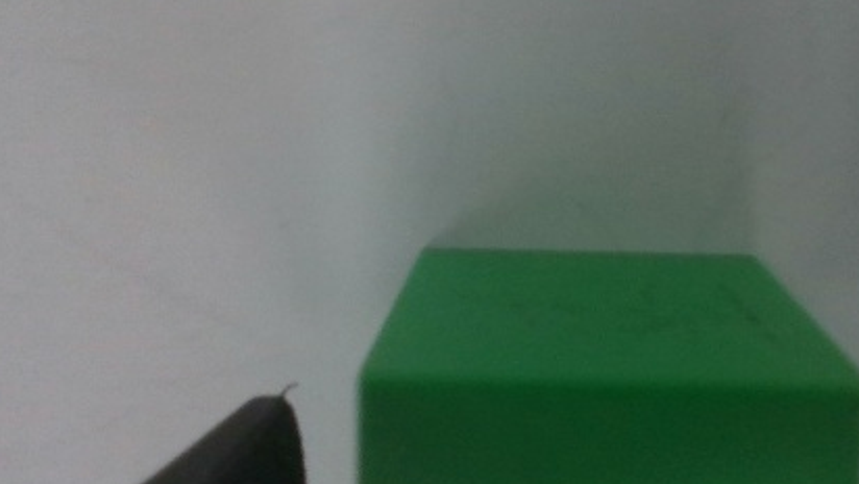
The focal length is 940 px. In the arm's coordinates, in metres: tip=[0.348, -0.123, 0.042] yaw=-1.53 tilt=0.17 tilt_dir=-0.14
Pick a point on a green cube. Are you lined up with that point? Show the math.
Green cube: at (614, 397)
Where the gripper would land: (596, 450)
Gap right in the picture ≈ 0.001 m
Gap up in the picture ≈ 0.015 m
Picture right, in the arm's axes = (cos(yaw), sin(yaw)) = (cos(-1.53), sin(-1.53)) = (0.041, -0.999)
Picture up, in the arm's axes = (-sin(yaw), cos(yaw)) = (0.999, 0.041)
Move = gap right · picture right + gap up · picture up = 0.001 · (0.041, -0.999) + 0.015 · (0.999, 0.041) = (0.015, 0.000) m
Goal = tip + move = (0.348, -0.123) + (0.015, 0.000) = (0.363, -0.123) m
Distance to move = √(0.015² + 0.000²) = 0.015 m
Lined up (within 0.02 m)? 0.015 < 0.02, so yes
